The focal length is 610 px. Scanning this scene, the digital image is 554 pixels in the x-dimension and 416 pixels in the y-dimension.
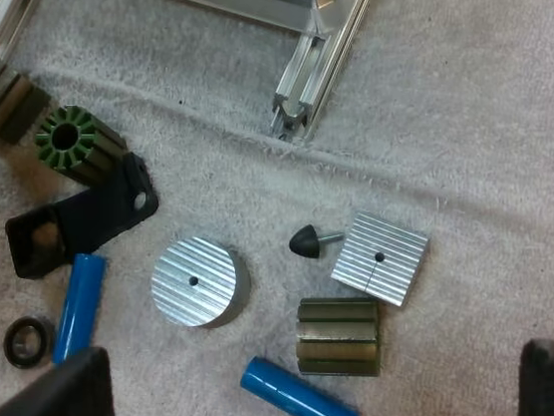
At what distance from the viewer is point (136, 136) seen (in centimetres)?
38.8

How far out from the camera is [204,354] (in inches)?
13.73

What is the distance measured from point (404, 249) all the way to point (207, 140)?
0.141m

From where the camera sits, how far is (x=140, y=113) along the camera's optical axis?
0.390m

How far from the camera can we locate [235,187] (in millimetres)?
367

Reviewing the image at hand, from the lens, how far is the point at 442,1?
0.365 m

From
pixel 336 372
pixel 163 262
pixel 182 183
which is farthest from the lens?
pixel 182 183

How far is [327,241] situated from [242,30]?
5.80 inches

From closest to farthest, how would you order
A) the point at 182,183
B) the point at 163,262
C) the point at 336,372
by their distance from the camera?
the point at 336,372 < the point at 163,262 < the point at 182,183

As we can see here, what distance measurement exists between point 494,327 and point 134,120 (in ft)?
0.814

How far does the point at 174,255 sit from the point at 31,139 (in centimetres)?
14.2

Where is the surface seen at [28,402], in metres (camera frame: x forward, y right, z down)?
(0.081, -0.033, 0.026)

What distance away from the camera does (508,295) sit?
0.322 metres

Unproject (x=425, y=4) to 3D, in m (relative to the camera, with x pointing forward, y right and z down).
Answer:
(0.367, 0.089, -0.122)

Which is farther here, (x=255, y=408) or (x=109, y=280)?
(x=109, y=280)

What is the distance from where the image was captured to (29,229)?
0.375 meters

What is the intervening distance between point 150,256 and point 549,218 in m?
0.228

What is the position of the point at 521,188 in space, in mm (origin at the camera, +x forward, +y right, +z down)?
(333, 134, -11)

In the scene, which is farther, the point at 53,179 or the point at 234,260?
the point at 53,179

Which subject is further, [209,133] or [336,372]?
[209,133]

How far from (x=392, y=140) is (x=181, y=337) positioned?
16.8 cm

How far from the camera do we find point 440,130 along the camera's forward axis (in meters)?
0.349

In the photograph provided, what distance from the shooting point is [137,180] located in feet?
1.205
